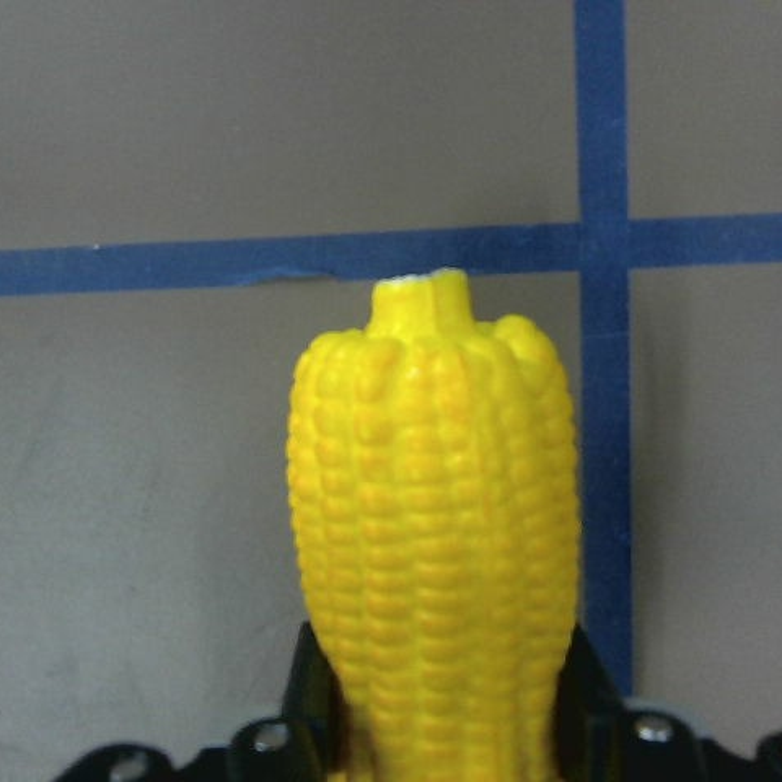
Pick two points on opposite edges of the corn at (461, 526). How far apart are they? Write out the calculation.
Physical size ≈ 4.8 cm
Edges: (294, 534), (578, 522)
Apparent size = sqrt((578 - 294)^2 + (534 - 522)^2) = 284 px
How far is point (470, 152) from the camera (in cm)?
15.6
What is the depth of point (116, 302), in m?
0.165
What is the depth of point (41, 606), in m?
0.175
